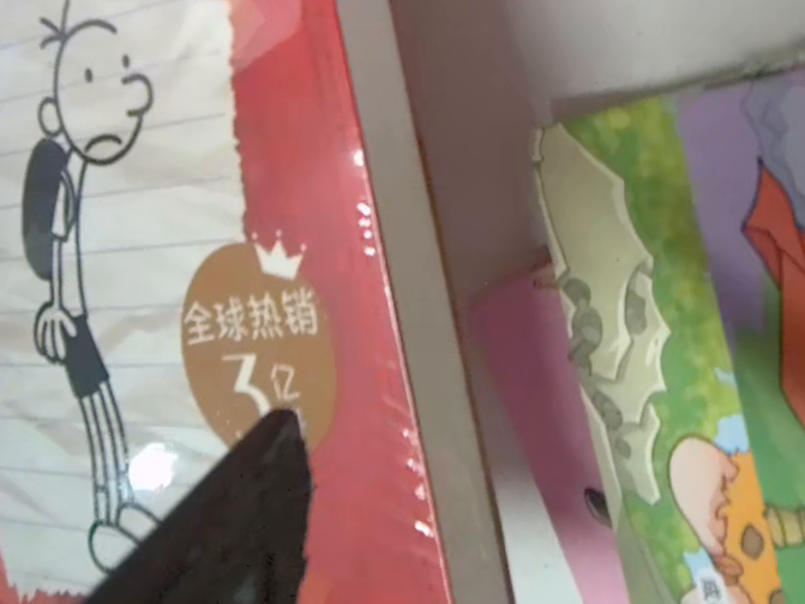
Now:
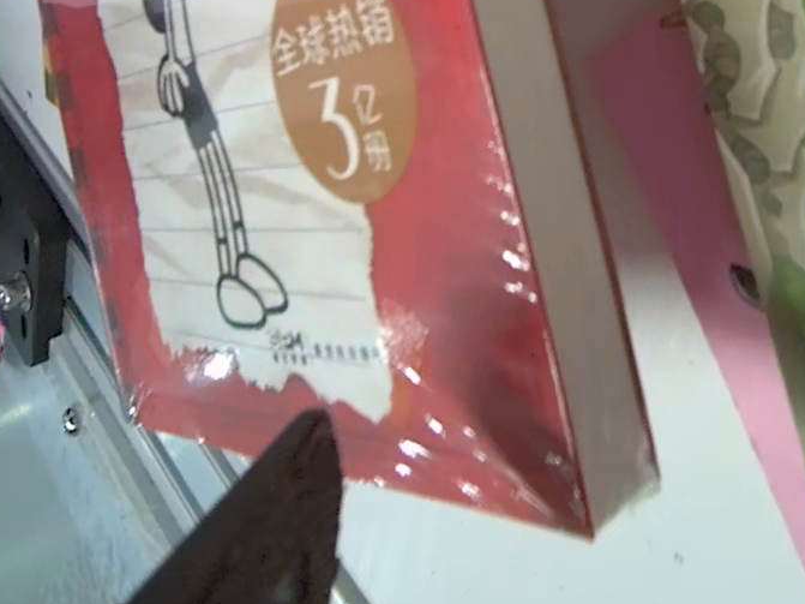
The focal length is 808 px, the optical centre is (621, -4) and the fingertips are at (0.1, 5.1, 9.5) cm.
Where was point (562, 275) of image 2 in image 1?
[464, 535]
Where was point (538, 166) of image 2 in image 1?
[447, 443]
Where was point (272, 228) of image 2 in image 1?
[165, 481]
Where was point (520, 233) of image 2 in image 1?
[428, 506]
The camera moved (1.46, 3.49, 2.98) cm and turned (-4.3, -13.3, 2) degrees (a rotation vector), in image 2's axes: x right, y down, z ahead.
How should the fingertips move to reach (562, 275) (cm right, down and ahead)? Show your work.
In image 1: (464, 535)
Lens distortion: small, but non-square pixels can throw off triangulation
Depth by eye ≈ 9.8 cm
Right of the camera ≈ -0.7 cm
Down from the camera ≈ 3.2 cm
Offset = (right, down, depth) - fingertips = (-0.7, 3.2, 9.8) - (0.1, 5.1, 9.5) = (-0.8, -1.9, 0.3) cm
Between the fingers? maybe
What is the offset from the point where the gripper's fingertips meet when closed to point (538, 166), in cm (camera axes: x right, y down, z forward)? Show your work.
In image 1: (447, 443)
Lens distortion: small, but non-square pixels can throw off triangulation
Depth by eye ≈ 9.9 cm
Right of the camera ≈ -1.0 cm
Down from the camera ≈ 1.9 cm
Offset = (right, down, depth) - fingertips = (-1.0, 1.9, 9.9) - (0.1, 5.1, 9.5) = (-1.1, -3.2, 0.4) cm
Between the fingers? no
